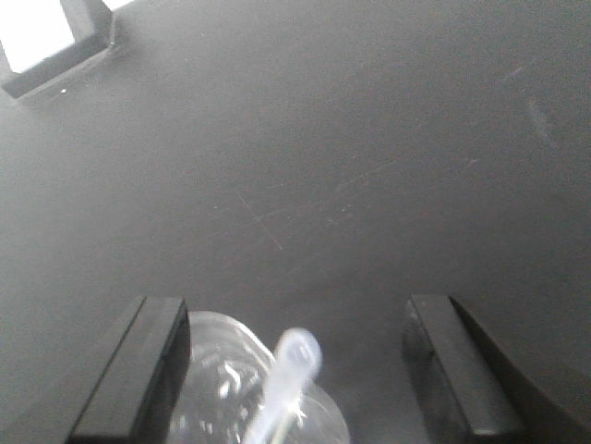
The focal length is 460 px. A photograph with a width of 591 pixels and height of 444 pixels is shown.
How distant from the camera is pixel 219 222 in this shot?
12.50 inches

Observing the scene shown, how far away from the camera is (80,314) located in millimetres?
326

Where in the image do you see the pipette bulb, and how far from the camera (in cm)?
[295, 355], 25.3 cm

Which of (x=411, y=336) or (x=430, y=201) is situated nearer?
(x=411, y=336)

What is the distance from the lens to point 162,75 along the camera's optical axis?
0.44m

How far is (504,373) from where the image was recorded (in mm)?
93

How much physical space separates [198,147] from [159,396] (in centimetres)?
30.1

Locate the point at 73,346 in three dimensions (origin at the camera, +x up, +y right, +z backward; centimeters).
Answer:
(-9.3, -15.1, -31.3)

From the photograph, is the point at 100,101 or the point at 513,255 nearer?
the point at 513,255

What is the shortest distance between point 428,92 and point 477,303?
14.3 cm

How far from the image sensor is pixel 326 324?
25.9cm

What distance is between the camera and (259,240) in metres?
0.30

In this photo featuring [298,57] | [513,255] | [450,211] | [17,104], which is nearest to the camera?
[513,255]

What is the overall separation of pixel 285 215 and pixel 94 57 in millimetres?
345

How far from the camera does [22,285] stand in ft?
1.21

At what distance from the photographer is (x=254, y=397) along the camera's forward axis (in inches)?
9.81

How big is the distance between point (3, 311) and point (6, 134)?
9.38 inches

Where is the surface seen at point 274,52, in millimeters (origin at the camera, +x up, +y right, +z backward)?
(134, -17, -390)
